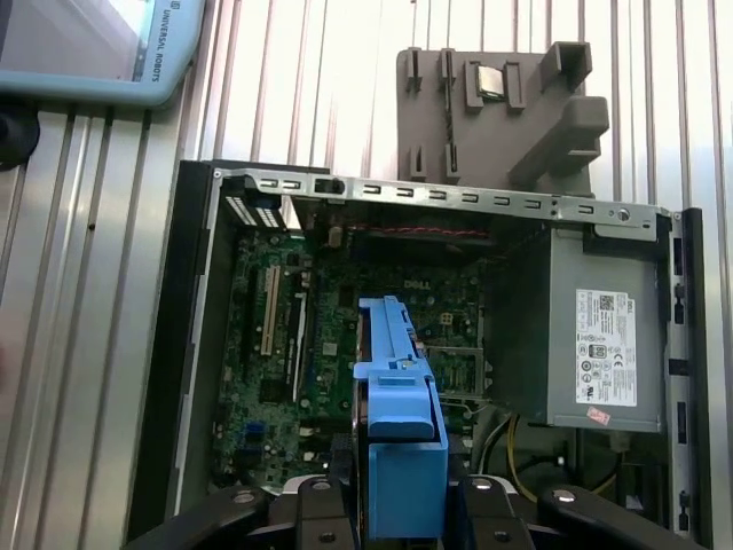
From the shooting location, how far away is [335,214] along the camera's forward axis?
0.363 metres

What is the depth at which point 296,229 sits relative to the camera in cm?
45.7

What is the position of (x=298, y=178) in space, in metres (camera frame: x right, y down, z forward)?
(-0.044, -0.069, 0.302)

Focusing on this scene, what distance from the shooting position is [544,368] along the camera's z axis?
12.36 inches

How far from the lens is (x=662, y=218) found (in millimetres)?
316

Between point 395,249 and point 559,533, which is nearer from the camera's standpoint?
point 559,533

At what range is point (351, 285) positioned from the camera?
0.450 metres

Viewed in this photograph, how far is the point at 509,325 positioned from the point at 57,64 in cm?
51.8

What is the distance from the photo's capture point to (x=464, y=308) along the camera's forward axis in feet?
1.484

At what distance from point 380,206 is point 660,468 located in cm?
25.6

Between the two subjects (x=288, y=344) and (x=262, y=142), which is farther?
(x=262, y=142)

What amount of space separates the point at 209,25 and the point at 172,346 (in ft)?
1.327

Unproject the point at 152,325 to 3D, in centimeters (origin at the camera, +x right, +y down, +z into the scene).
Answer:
(-21.3, 4.5, 45.5)

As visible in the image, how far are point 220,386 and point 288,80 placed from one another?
0.335 m

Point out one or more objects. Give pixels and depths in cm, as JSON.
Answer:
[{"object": "grey power-supply box", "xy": [601, 337], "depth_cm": 31.1}, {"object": "motherboard", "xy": [333, 345], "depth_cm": 44.2}]

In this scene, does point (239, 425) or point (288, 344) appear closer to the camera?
point (288, 344)

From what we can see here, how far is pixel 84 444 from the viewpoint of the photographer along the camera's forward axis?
1.422ft

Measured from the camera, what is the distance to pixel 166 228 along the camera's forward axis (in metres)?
0.471
